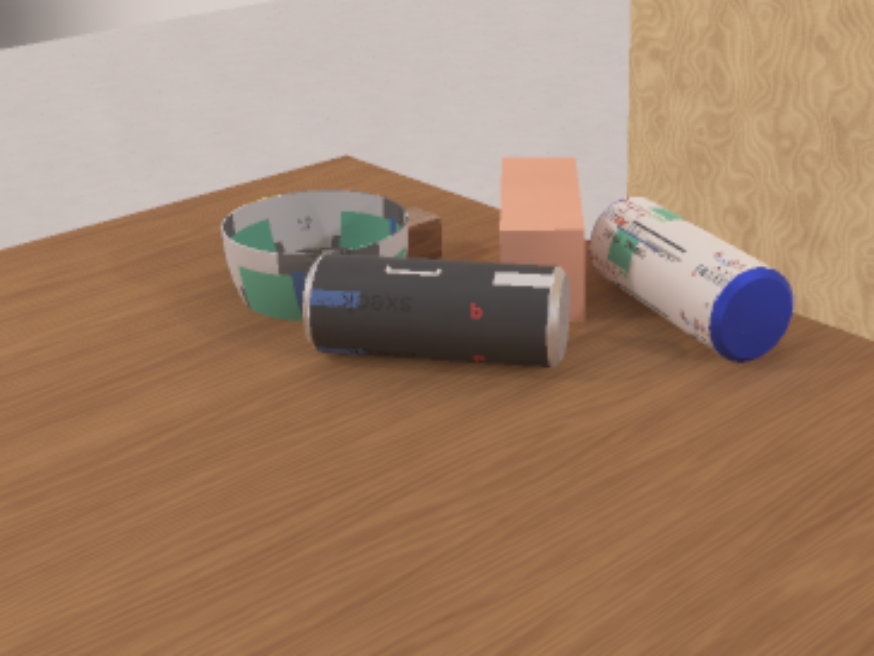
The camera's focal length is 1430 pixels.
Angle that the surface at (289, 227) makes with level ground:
81 degrees
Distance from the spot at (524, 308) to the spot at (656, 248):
100 millimetres
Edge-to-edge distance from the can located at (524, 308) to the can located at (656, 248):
47 millimetres
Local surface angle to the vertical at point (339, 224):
9 degrees
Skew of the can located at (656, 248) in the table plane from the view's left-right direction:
66 degrees
